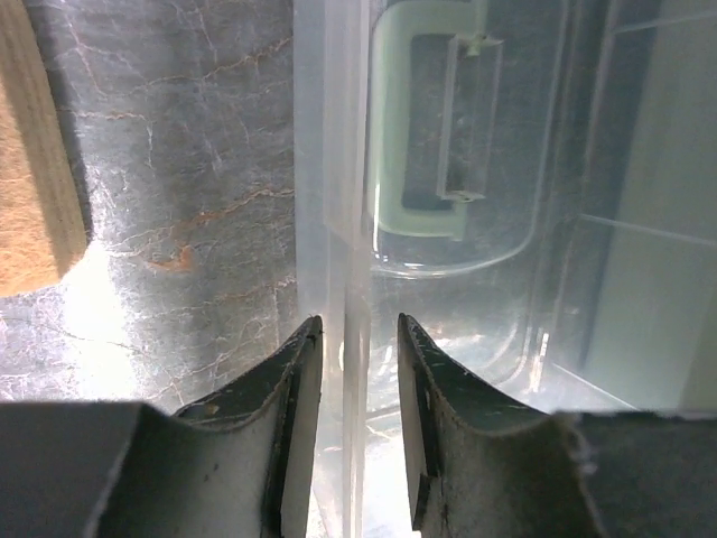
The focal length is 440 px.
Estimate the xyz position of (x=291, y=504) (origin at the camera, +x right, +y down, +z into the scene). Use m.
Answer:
(-0.014, 0.043, 0.080)

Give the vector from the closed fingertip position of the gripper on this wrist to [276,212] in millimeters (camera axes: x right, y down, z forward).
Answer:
(-41, -47, 62)

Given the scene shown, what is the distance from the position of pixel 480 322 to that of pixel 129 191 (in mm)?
217

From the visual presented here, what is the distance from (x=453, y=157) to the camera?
0.244 metres

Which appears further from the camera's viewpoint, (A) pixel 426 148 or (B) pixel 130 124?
(A) pixel 426 148

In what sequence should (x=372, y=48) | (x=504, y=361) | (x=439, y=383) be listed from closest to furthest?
(x=439, y=383), (x=372, y=48), (x=504, y=361)

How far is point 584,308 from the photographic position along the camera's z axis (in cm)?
33.2

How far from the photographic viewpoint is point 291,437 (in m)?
0.082

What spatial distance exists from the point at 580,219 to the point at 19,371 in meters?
0.328

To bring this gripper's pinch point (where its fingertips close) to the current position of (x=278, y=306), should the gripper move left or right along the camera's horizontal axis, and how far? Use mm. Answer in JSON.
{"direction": "left", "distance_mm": 43}

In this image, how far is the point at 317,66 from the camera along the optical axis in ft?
0.653

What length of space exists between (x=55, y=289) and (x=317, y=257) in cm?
11.5

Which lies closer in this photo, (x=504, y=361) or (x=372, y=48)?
(x=372, y=48)

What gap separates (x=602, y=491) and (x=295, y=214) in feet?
0.644

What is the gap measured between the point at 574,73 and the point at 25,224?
0.285m

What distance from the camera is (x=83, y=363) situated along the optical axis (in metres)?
0.194

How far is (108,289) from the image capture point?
0.189 meters

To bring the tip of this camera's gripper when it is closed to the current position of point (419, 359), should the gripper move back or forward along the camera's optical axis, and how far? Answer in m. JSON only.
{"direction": "back", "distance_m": 0.045}

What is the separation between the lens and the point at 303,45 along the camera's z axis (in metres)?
0.194

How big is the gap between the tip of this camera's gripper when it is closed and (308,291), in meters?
0.086

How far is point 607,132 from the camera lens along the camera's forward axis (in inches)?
11.36

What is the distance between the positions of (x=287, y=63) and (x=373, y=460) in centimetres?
23.8

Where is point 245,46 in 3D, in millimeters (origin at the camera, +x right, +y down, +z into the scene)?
(-50, -95, 184)

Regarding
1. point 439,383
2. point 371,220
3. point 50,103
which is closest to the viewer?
point 439,383

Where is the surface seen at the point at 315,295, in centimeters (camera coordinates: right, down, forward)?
(-2.6, 1.3, 23.2)

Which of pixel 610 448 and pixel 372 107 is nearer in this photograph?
pixel 610 448

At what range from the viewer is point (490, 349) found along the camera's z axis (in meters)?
0.302
